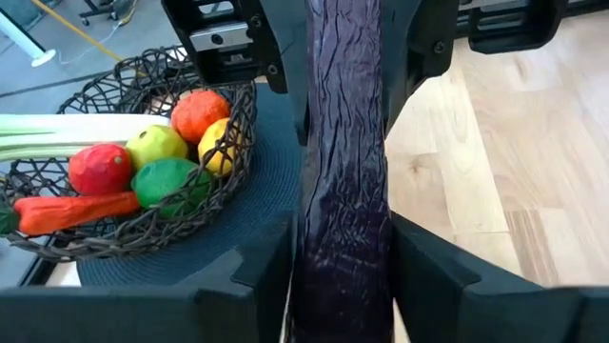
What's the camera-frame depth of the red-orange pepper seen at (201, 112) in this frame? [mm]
Approx. 397 millimetres.
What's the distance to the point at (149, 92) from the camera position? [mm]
Approx. 478 millimetres.
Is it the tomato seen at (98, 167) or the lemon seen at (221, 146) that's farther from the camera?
The tomato.
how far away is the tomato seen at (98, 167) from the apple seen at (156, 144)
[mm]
Approx. 66 millimetres.
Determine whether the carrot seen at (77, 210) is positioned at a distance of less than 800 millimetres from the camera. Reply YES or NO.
YES.
